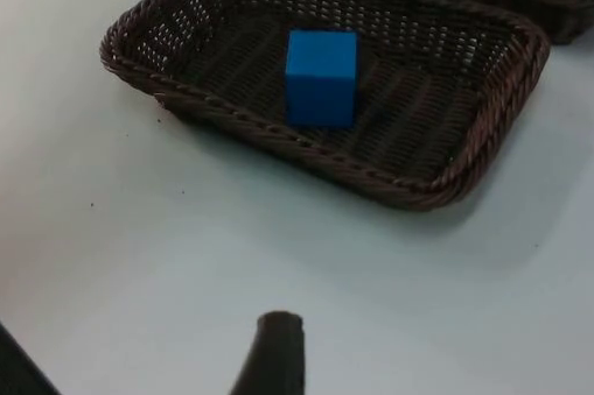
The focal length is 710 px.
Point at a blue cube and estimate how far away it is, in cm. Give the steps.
Location: (322, 58)
Opposite edges: (321, 32), (321, 126)
Apparent size = 126 − 32 = 94 px
Actual size ≈ 6.9 cm
Distance from the camera = focal length × actual size / apparent size = 710 × 6.9 / 94 = 52.1 cm
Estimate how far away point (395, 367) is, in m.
0.412
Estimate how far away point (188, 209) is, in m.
0.498
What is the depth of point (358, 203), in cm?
49.4
